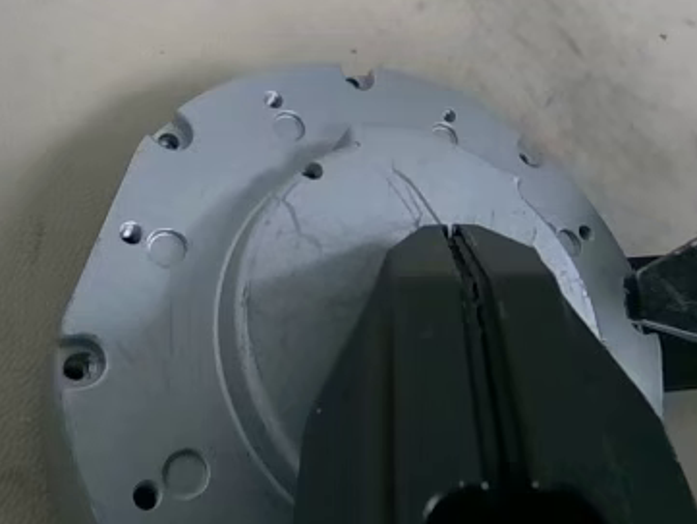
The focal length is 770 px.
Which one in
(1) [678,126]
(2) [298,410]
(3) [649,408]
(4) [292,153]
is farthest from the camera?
(1) [678,126]

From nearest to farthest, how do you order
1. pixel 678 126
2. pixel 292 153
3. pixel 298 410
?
pixel 298 410
pixel 292 153
pixel 678 126

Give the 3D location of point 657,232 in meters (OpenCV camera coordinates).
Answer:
(0.076, -0.007, 0.185)

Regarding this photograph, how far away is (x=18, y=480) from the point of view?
0.348 ft

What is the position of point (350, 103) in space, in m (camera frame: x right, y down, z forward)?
(0.000, -0.026, 0.125)

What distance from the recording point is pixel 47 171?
0.124 metres

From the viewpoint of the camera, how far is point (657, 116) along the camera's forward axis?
8.14 inches

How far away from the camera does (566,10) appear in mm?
209

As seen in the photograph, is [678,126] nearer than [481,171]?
No

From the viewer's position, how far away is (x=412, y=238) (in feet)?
0.320

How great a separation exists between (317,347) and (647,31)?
176mm

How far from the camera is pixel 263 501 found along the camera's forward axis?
0.304ft

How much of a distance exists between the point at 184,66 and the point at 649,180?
0.396ft

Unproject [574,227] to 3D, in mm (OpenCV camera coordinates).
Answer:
(38, -6, 125)

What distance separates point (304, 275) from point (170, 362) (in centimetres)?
2.0

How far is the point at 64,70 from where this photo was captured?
0.133 metres

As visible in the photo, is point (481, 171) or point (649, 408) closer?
point (649, 408)

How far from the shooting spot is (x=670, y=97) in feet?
0.700

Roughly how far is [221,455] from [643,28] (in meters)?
0.190

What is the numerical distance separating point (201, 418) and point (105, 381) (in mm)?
12

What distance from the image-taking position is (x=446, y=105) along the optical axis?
0.132 meters

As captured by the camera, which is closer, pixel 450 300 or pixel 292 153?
pixel 450 300
